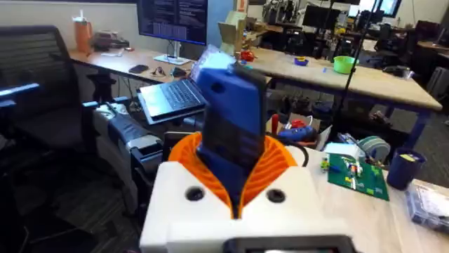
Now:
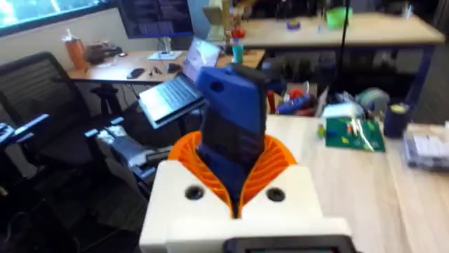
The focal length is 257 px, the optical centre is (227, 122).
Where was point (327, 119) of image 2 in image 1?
[329, 154]
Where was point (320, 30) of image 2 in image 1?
[326, 72]
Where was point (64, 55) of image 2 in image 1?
[70, 35]
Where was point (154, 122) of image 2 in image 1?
[151, 118]
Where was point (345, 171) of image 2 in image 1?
[347, 211]
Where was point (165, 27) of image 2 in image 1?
[179, 32]
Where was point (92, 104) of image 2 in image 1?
[85, 90]
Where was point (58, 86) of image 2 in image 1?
[55, 62]
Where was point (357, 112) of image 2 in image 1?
[360, 155]
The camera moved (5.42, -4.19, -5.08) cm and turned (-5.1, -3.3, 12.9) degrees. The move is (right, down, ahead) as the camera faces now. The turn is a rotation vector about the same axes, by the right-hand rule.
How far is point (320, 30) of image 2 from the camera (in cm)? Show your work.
In image 1: (326, 72)
Lens distortion: small
With the camera's turn undone = (326, 72) rotated by (5.1, 3.3, -12.9) degrees = (329, 23)
Disparity in x = 329 - 320 = 9 px, too small to triangulate
Depth ~ 222.6 cm
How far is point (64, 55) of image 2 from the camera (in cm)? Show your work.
In image 1: (70, 35)
Lens distortion: small
With the camera's turn undone = (70, 35) rotated by (5.1, 3.3, -12.9) degrees = (68, 48)
Disparity in y = 48 - 55 = -7 px, too small to triangulate
Depth ~ 209.7 cm
